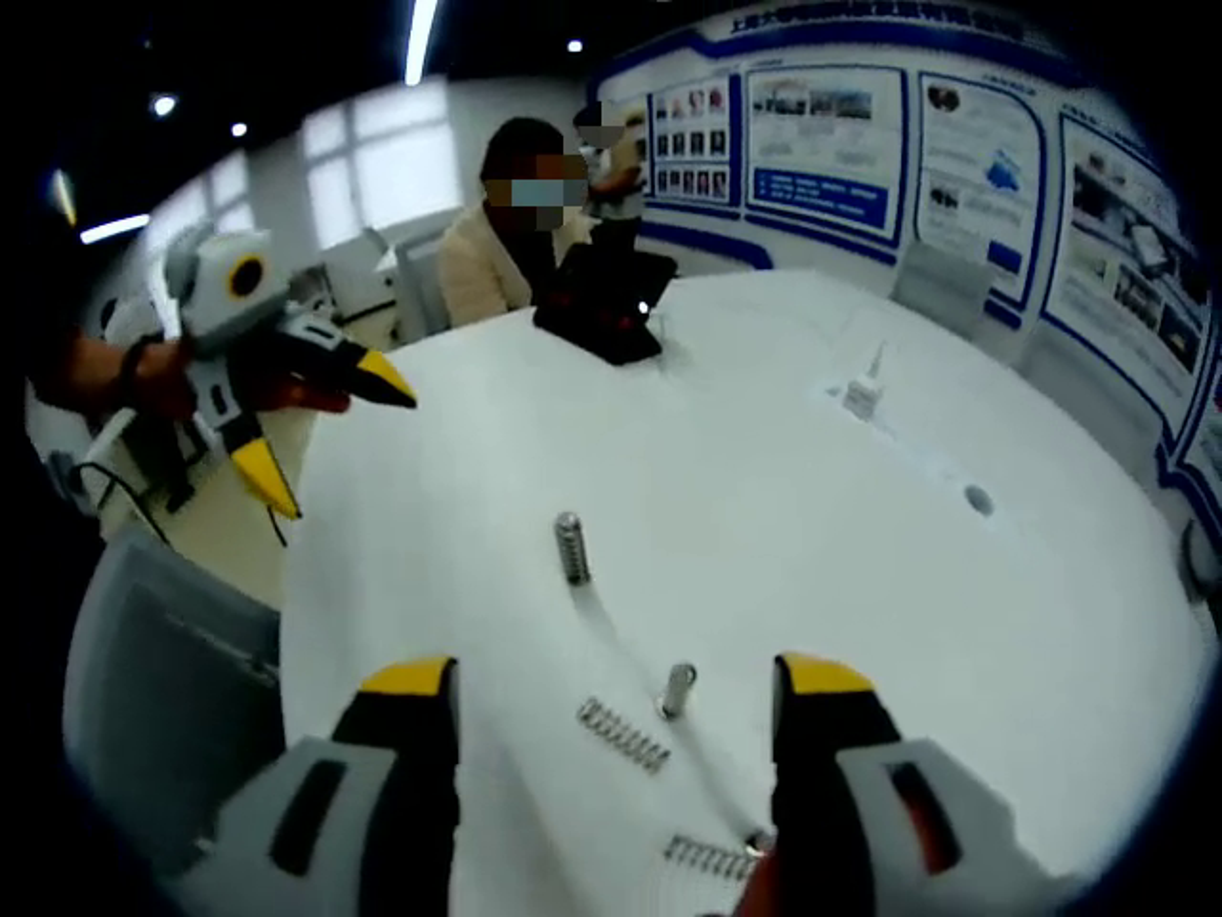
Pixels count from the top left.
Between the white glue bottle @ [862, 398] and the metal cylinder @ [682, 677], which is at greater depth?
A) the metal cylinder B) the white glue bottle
B
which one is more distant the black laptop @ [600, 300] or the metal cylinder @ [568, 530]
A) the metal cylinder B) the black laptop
B
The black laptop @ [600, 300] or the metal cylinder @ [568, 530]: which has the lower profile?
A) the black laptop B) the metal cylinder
B
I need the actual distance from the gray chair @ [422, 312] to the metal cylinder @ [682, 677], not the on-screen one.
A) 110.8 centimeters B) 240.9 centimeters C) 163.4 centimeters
A
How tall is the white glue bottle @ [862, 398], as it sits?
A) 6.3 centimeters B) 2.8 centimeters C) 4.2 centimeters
C
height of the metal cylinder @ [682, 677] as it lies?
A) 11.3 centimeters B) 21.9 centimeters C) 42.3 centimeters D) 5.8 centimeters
D
